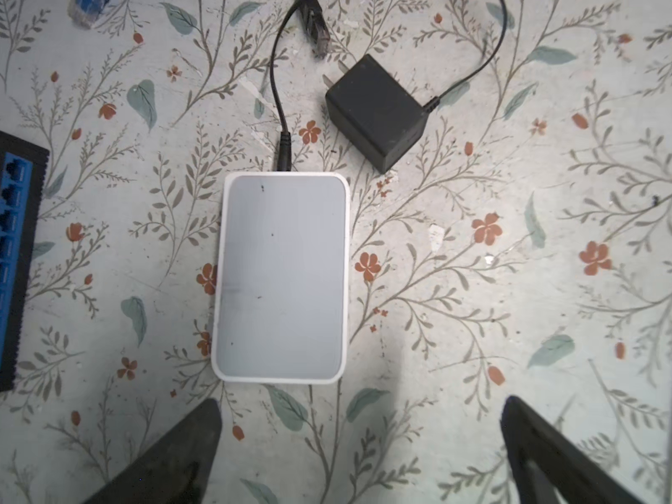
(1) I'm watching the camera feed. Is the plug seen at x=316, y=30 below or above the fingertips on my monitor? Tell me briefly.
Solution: In the image, the plug seen at x=316, y=30 is above the fingertips.
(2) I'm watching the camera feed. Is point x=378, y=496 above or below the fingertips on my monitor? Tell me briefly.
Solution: In the picture, point x=378, y=496 is below the fingertips.
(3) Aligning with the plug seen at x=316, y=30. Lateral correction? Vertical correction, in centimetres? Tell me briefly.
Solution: Roughly 2.4 cm left and 12.4 cm up.
